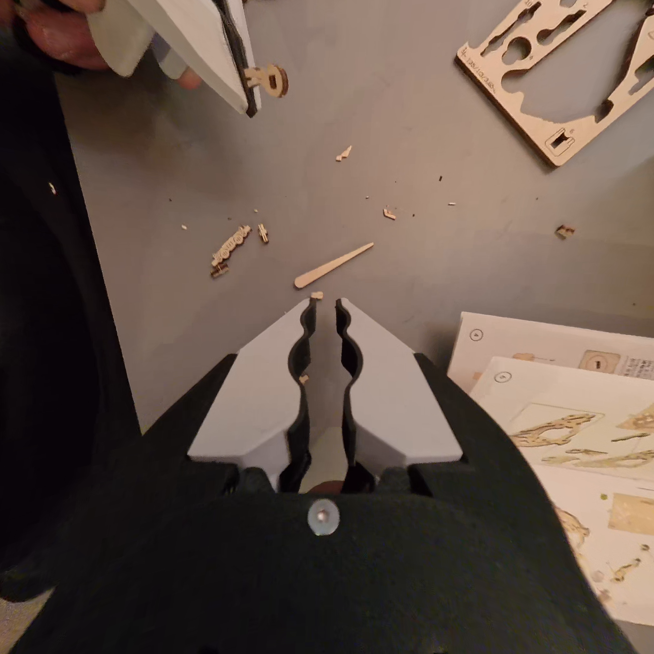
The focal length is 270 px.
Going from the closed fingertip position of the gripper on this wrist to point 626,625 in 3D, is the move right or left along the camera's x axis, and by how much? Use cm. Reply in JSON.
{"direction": "right", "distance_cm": 18.5}

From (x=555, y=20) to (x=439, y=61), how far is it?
0.065 meters

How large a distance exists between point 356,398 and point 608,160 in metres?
0.215

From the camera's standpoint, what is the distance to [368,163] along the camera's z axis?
0.551 ft

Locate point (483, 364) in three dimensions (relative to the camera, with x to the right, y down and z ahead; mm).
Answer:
(83, 20, 146)

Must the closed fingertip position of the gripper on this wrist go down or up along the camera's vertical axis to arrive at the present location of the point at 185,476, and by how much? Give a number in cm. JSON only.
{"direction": "down", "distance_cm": 4.7}

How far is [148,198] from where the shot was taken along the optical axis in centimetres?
17.3

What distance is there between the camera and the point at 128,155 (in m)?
0.172

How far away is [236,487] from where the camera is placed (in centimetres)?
6.1

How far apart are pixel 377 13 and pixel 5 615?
138.4 centimetres

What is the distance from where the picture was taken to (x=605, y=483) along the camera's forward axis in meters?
0.165

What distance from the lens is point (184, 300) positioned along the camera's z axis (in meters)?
0.174

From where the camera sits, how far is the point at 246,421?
71 mm

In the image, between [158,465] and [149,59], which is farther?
[149,59]

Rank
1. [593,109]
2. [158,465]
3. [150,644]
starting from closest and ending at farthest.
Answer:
[150,644]
[158,465]
[593,109]

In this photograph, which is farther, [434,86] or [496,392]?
[434,86]

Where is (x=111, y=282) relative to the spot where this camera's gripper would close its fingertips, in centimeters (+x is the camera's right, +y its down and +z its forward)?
(-13.7, -1.4, 2.2)

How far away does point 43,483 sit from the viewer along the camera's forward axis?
17.7 cm

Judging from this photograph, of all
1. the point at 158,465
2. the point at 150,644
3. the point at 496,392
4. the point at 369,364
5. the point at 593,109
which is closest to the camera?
the point at 150,644

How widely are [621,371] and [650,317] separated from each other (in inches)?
2.20

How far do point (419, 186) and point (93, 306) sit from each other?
0.734 feet

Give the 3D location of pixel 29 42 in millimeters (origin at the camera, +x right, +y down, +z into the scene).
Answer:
(-159, -153, 147)

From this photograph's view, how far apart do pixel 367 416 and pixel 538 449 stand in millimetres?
138

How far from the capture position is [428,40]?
164 mm

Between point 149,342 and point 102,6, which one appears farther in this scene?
point 149,342

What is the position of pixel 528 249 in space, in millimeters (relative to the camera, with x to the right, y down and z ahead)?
(122, -47, 166)

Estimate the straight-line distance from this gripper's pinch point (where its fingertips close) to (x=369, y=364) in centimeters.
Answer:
6.9
